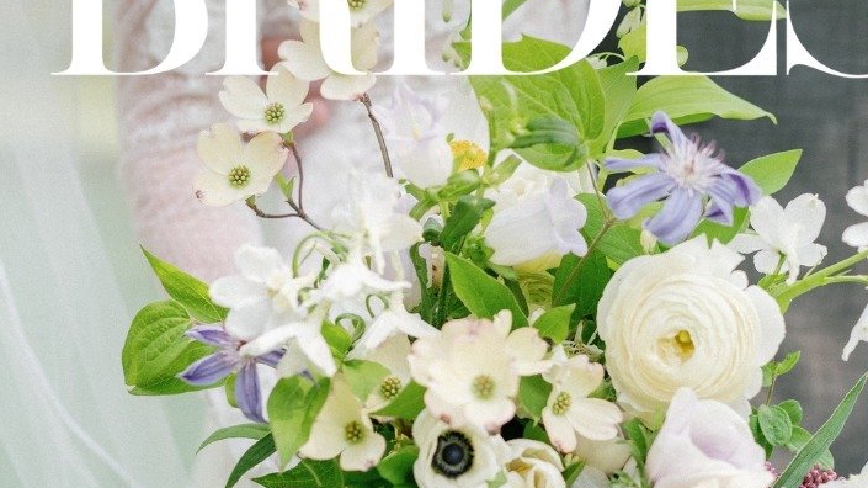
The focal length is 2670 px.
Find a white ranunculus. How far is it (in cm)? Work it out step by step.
Position in the image: (687, 330)
Opposite edges: (601, 335), (783, 322)
Span in the image = sqrt((783 - 601)^2 + (335 - 322)^2) = 182 px
Real span ≈ 6.5 cm
Depth = focal length * real span / span in the image = 2670 * 6.5 / 182 = 95.4 cm
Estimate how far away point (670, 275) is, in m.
0.944
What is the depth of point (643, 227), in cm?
97.5
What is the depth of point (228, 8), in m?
1.269
